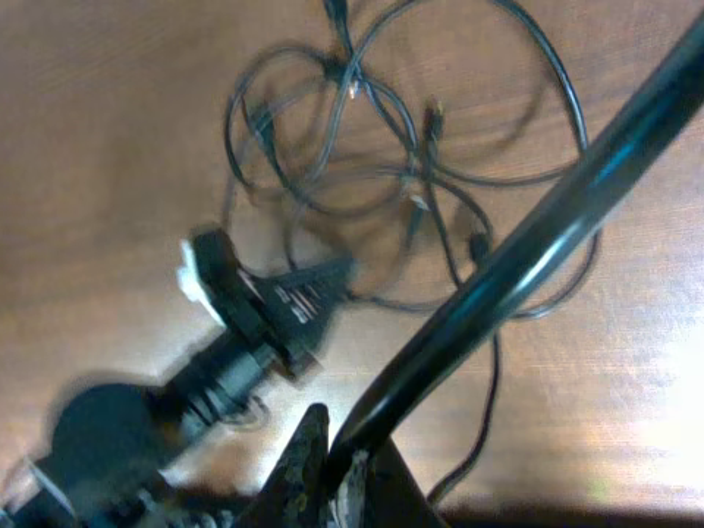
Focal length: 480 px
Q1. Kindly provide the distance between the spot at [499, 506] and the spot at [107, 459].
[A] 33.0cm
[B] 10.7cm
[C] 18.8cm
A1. A

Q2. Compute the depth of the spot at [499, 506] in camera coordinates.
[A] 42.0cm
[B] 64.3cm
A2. A

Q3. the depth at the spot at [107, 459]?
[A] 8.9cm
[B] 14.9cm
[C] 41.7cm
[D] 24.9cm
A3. D

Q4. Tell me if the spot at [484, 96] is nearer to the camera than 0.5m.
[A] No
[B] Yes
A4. B

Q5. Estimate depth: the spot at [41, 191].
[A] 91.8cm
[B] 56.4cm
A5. B

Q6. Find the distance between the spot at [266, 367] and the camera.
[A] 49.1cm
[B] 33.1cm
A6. B

